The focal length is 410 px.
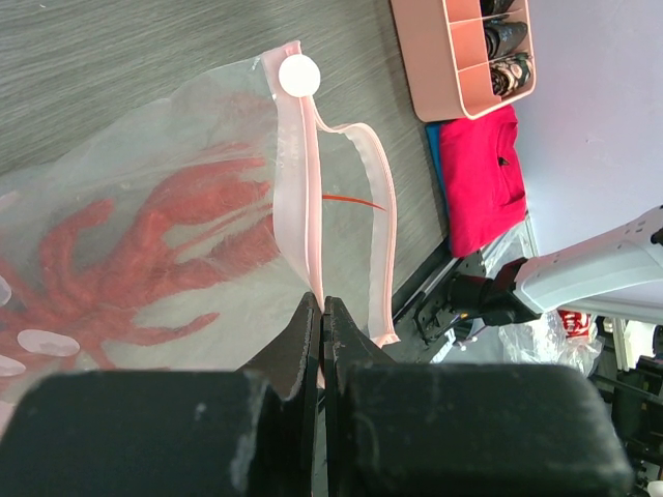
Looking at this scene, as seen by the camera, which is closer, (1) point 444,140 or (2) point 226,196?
(2) point 226,196

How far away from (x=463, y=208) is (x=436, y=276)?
0.12 metres

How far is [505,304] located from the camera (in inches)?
22.18

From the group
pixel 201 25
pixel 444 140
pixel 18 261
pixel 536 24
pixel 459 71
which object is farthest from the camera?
pixel 536 24

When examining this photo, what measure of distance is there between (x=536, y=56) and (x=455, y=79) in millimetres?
259

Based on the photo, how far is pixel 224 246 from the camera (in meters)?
0.40

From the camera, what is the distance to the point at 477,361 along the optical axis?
0.74m

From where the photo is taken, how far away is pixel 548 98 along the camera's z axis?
2.271 feet

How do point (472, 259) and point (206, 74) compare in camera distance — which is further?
point (472, 259)

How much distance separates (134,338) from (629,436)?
160.87 inches

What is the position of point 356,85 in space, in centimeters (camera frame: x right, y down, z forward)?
(3.1, -20.8, 51.0)

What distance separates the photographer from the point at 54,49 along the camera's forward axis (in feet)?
1.00

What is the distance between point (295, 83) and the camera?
169mm

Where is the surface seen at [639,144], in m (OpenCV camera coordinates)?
(0.494, -0.171, 0.646)

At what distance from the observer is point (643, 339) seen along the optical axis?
1317mm

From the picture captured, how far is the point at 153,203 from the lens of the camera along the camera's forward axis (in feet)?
1.16
